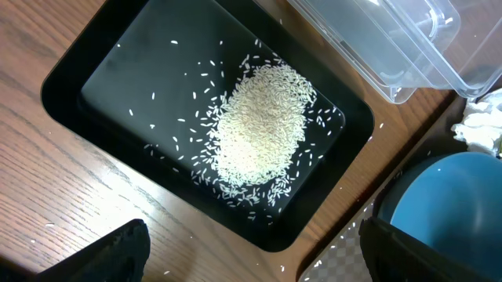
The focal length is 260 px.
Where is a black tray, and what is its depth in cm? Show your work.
Pixel: (103, 81)
Endpoints: (91, 21), (340, 177)
Size in pixels = √((340 - 91)² + (177 - 21)²) = 294 px
True size ≈ 27.3 cm
Distance from the camera = focal length × true size / size in pixels = 260 × 27.3 / 294 = 24.1 cm
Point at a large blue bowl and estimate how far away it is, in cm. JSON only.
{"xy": [447, 207], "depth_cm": 34.8}
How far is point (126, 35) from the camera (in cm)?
24.4
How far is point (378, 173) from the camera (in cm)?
32.7
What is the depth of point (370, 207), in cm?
32.4
